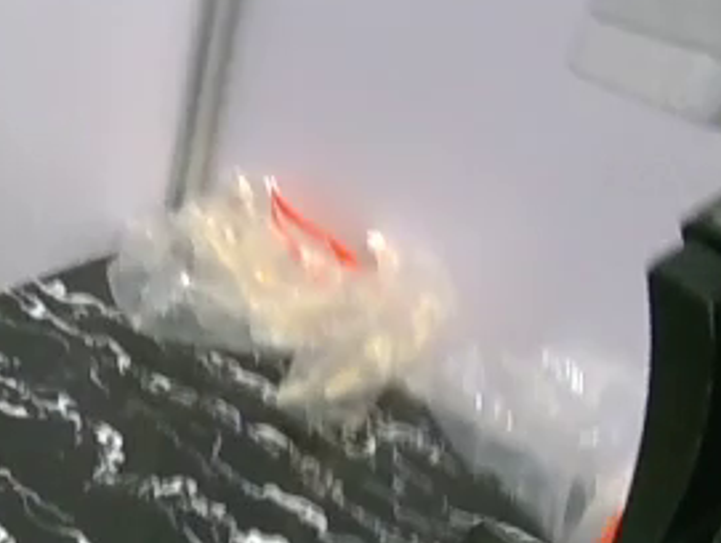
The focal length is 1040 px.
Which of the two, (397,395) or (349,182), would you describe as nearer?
(397,395)

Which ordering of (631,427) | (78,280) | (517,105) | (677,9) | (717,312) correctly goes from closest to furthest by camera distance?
(677,9) < (717,312) < (631,427) < (517,105) < (78,280)

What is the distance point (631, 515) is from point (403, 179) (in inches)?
27.89

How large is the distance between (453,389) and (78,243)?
366mm

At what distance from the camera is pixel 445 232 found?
2.992ft

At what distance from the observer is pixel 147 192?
100.7cm

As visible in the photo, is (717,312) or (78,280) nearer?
(717,312)

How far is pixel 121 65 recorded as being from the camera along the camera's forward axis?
896 mm

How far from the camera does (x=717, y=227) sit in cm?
21.1

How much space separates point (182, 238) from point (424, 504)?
33.8cm

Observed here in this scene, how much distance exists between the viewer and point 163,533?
2.133 ft

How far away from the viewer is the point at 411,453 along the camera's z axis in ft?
2.64

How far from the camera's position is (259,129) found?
98.8 cm

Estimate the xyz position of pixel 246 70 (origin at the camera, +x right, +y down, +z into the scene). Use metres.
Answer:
(-0.107, -0.182, 0.977)

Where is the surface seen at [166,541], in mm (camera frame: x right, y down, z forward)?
(-123, 172, 643)

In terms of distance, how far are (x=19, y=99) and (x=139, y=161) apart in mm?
183

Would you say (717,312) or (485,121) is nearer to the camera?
(717,312)

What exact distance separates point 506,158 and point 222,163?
29.2 centimetres

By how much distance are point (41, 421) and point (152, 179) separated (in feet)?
1.14

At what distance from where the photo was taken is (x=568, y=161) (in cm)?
84.2

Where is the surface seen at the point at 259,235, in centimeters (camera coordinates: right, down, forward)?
(-9.2, -3.2, 94.4)

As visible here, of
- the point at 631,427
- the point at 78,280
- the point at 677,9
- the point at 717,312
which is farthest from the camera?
the point at 78,280

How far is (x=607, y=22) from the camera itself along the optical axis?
0.18 meters
